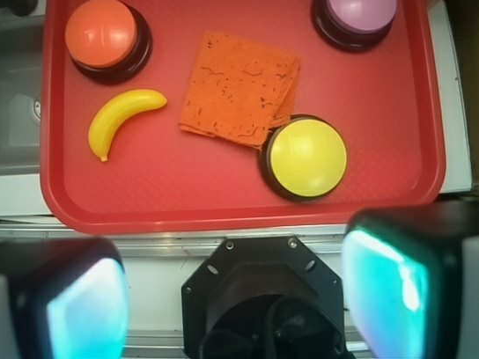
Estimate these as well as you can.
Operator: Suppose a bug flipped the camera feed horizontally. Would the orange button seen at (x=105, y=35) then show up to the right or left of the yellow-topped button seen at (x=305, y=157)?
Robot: right
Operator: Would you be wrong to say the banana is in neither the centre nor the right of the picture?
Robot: no
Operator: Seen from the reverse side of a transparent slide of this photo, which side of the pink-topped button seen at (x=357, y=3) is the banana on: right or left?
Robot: right
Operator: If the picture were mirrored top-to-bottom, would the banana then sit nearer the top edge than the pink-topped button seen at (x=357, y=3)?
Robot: yes
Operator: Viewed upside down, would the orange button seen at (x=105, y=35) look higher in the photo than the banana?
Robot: no
